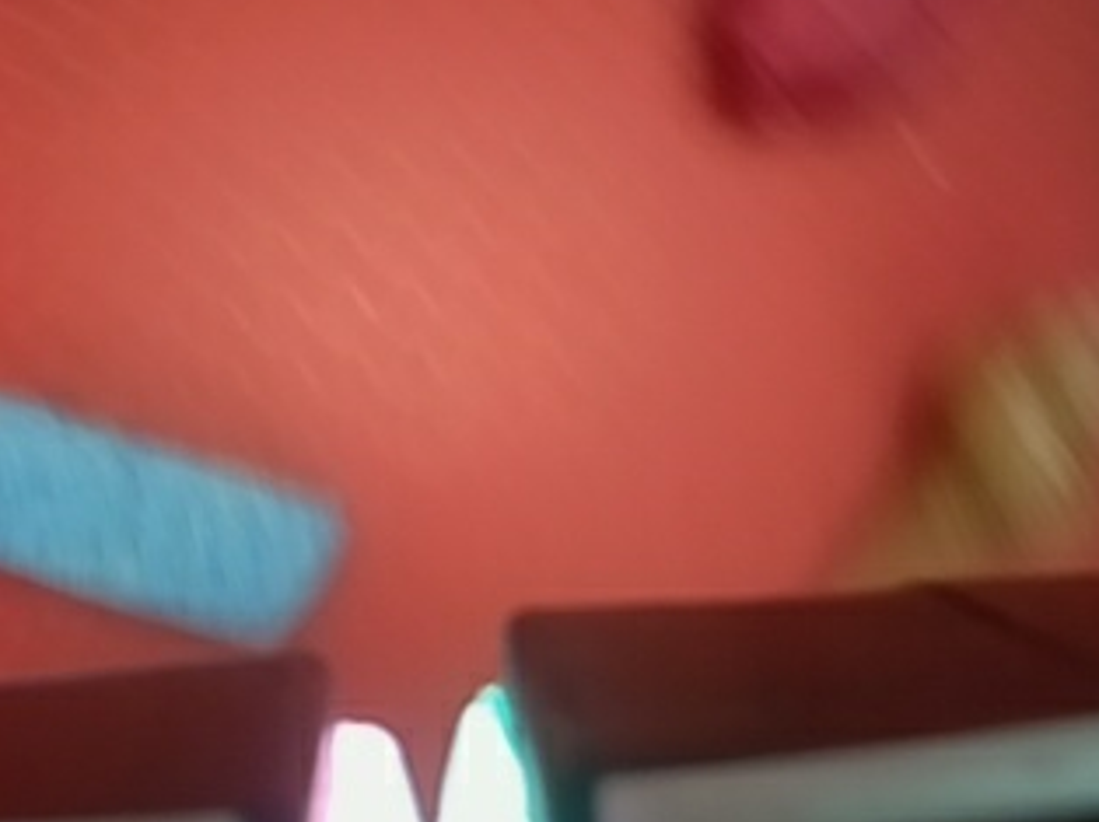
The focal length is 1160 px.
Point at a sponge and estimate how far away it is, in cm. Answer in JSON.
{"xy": [134, 526], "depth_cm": 19.0}
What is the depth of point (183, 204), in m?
0.200
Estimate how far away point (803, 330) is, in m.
0.208
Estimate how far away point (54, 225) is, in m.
0.198
